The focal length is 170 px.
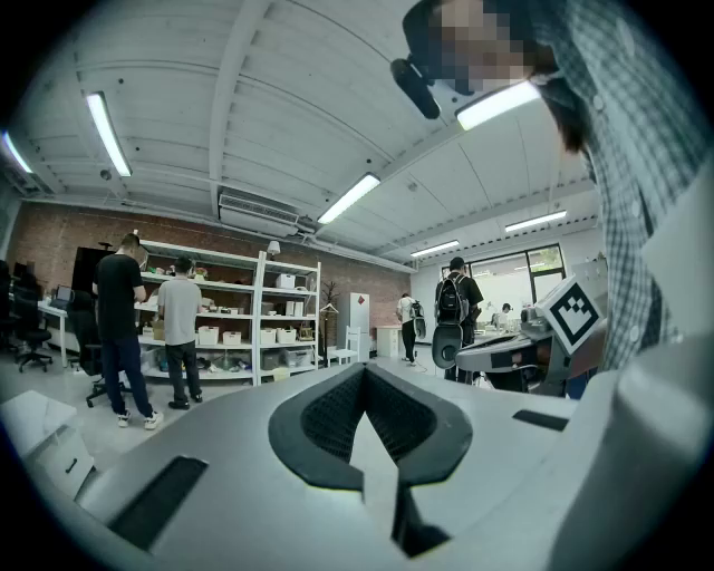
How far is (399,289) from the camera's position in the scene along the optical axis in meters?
5.373

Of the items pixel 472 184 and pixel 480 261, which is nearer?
pixel 472 184

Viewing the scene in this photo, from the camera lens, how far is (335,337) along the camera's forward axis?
357.3 cm

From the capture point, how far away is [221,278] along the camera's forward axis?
2310mm

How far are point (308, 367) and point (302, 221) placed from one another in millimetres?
2657

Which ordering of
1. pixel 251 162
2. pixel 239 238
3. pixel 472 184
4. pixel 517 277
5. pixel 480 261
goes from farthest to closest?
1. pixel 480 261
2. pixel 517 277
3. pixel 239 238
4. pixel 472 184
5. pixel 251 162

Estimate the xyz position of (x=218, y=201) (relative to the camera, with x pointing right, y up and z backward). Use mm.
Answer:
(-2180, 1260, -1946)

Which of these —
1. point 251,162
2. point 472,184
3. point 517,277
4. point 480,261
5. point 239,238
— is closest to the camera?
point 251,162

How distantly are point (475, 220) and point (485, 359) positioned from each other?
11.020 feet

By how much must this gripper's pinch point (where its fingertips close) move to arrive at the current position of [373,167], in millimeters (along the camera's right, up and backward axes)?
(129, 1520, -1766)

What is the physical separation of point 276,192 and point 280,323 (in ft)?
7.247

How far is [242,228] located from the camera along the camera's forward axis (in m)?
2.572

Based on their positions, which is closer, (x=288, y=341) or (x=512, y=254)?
(x=288, y=341)

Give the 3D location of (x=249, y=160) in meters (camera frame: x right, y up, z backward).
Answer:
(-1.384, 1.528, -1.565)

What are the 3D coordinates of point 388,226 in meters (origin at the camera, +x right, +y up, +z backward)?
(0.551, 1.194, -3.382)

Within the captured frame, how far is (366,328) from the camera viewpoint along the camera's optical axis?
3.491 m

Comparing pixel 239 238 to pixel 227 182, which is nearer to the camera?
pixel 227 182

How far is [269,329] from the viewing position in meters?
2.270

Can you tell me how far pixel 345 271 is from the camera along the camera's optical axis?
158.47 inches

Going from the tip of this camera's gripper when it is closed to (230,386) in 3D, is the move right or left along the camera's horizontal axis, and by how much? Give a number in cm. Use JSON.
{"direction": "left", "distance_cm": 180.9}

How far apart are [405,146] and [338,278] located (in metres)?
2.899

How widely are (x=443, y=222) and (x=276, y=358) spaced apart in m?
3.856

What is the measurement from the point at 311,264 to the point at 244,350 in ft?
6.781

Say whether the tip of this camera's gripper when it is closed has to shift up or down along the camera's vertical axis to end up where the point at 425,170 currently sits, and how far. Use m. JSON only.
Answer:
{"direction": "up", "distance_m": 1.525}

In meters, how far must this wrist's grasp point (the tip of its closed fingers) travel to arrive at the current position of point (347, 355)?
2.722

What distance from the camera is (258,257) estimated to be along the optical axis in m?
2.791

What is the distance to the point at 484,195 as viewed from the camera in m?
2.173
